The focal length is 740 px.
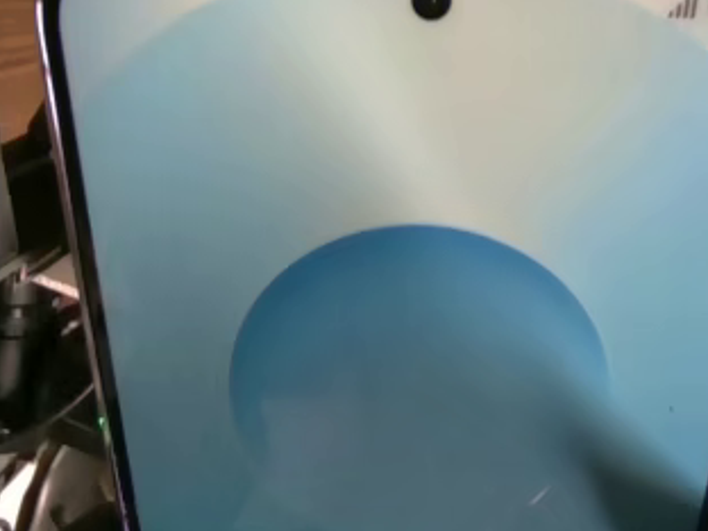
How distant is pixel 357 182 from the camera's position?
0.073m

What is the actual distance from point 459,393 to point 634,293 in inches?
0.86

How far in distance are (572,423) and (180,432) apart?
0.147 feet

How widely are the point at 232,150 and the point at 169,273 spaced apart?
1.5cm

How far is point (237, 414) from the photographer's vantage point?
0.085 m

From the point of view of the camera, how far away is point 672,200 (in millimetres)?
70

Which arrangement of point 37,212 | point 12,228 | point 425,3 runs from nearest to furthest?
1. point 425,3
2. point 12,228
3. point 37,212

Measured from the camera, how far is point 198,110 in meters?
0.072

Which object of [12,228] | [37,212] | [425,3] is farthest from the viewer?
[37,212]

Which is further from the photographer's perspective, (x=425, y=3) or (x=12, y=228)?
(x=12, y=228)

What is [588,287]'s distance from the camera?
7.5 centimetres

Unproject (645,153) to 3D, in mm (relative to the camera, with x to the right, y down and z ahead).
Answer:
(28, -11, 69)

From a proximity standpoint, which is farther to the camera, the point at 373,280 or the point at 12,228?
the point at 12,228

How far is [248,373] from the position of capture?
0.082 m

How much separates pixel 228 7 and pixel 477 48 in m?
0.023

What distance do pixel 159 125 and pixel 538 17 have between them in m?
0.037

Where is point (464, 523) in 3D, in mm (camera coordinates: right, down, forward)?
(13, 31, 87)

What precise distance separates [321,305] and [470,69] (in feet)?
0.094

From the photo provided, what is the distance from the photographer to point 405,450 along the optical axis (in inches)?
3.32

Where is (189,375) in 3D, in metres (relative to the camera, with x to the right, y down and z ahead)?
(-0.018, 0.012, 0.083)

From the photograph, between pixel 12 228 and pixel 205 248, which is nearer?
pixel 205 248

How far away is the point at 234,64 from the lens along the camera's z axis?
7.0 centimetres

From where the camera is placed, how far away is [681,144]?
0.223 ft
